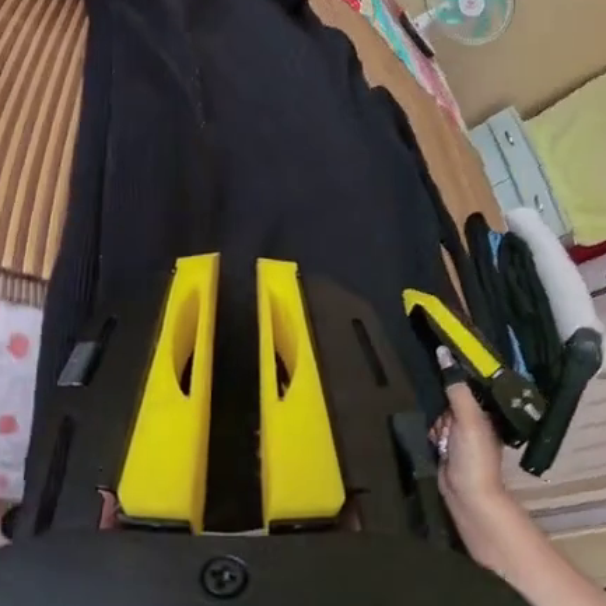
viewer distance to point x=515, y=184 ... 2.6 meters
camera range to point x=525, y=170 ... 2.6 meters
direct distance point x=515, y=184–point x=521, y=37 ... 1.0 meters
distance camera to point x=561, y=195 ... 2.6 meters
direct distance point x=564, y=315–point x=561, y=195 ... 2.3 meters
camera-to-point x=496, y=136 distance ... 2.7 meters
